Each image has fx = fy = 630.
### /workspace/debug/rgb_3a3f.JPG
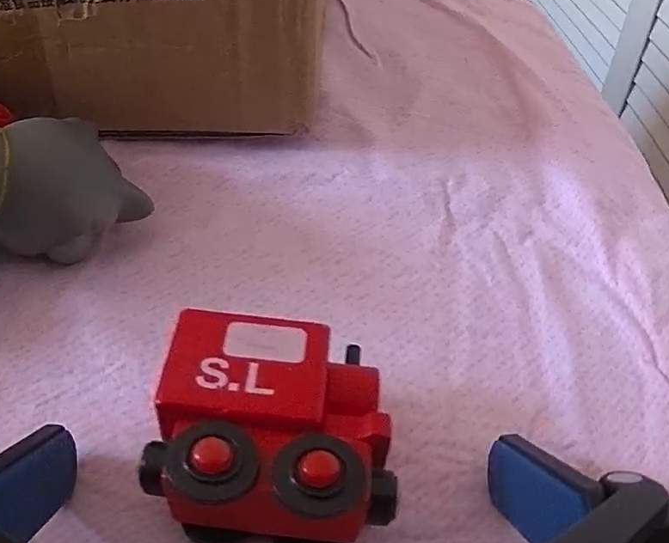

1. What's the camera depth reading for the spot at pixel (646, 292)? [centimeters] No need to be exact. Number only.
20
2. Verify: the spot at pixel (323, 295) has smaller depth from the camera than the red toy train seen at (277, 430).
no
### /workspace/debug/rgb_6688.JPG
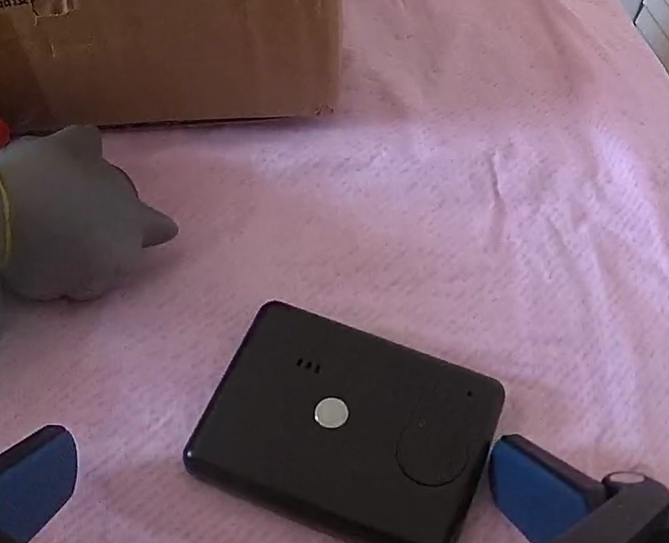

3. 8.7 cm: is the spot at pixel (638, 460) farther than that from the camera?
yes
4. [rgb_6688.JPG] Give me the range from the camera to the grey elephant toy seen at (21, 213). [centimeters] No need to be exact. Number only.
15
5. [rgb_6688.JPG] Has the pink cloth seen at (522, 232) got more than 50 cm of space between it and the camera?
no
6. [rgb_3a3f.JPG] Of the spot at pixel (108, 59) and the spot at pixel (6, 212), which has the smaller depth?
spot at pixel (6, 212)
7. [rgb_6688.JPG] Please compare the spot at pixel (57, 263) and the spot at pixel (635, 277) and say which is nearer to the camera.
spot at pixel (57, 263)
